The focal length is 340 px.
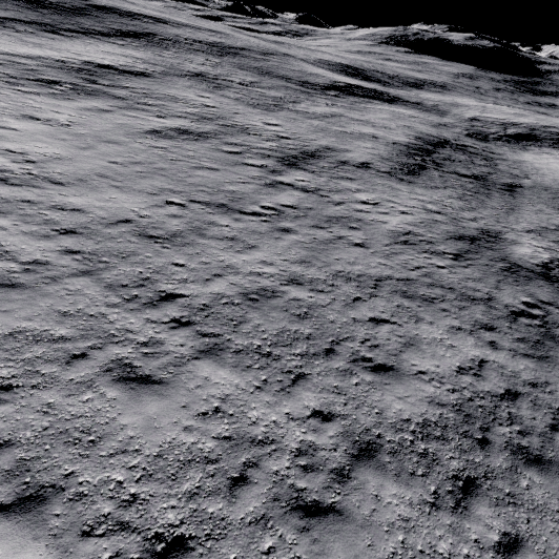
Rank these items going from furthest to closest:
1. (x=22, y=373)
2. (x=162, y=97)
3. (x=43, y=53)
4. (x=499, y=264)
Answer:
(x=43, y=53)
(x=162, y=97)
(x=499, y=264)
(x=22, y=373)

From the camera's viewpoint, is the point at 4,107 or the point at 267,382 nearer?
the point at 267,382

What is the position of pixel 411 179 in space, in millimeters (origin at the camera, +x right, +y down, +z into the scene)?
(8807, -6594, 22782)

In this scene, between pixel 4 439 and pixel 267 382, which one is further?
pixel 267 382

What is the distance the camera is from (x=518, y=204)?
921 inches

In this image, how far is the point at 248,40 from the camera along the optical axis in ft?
223

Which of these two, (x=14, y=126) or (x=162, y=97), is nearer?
(x=14, y=126)

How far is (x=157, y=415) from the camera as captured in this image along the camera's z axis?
248 inches

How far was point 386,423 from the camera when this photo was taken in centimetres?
740

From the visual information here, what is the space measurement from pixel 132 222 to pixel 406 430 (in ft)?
34.6

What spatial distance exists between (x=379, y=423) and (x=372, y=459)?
0.91 meters

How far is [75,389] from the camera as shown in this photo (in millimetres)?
6317

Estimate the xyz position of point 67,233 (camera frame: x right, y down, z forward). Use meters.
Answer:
(-6.41, -1.34, 10.40)

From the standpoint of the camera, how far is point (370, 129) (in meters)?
31.1

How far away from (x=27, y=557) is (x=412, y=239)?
1580cm

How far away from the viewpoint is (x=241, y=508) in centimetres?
538

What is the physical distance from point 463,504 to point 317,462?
119 inches

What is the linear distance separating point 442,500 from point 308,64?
6703cm

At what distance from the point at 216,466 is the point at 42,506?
8.47 feet

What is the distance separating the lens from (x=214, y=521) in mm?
5131

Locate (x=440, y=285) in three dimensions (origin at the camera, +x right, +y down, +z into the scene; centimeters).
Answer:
(622, 26, 1287)

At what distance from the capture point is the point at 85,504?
16.1 ft

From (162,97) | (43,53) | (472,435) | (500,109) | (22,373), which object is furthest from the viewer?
(500,109)
